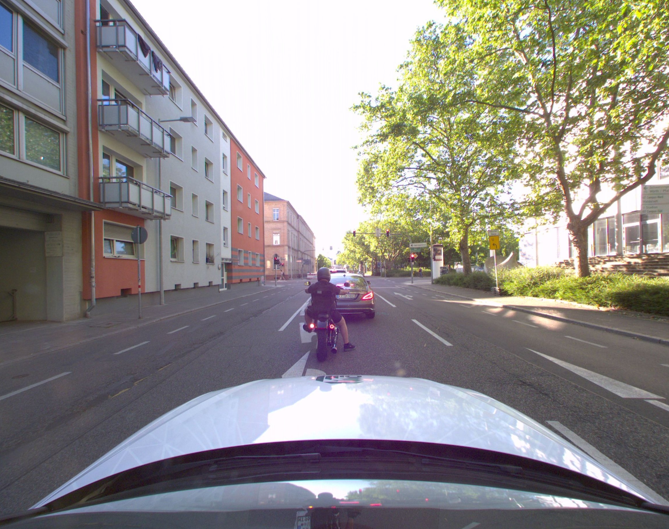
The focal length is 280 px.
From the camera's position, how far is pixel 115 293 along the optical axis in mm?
10639

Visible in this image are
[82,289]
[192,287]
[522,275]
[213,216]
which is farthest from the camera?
[213,216]

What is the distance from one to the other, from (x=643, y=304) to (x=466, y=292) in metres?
9.30

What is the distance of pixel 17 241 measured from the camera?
9091 mm

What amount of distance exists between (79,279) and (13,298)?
201 cm

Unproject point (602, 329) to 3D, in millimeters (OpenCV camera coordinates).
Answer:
(6892, 1646, 7186)

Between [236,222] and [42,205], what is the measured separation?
1520cm

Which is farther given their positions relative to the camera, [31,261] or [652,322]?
[31,261]

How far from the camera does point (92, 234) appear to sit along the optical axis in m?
9.60

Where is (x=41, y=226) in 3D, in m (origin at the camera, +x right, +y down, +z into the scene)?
(-9.17, -1.18, 8.82)

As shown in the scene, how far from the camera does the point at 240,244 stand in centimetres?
2430

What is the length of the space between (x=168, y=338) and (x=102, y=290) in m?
5.35

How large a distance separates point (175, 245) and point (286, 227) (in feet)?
111

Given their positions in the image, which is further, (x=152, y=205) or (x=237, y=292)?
(x=237, y=292)

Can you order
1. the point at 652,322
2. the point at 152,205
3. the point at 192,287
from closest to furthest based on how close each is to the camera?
the point at 652,322
the point at 152,205
the point at 192,287

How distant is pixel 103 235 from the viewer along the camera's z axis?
33.5ft

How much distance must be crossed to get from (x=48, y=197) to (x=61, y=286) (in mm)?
2914

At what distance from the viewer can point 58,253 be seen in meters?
8.88

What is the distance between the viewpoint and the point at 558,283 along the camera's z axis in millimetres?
11388

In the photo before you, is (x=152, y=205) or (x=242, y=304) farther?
(x=242, y=304)

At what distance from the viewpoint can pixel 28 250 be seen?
9.07 metres

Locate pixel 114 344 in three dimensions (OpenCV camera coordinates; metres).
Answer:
(-5.07, 1.83, 6.46)

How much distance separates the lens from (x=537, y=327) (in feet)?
24.1
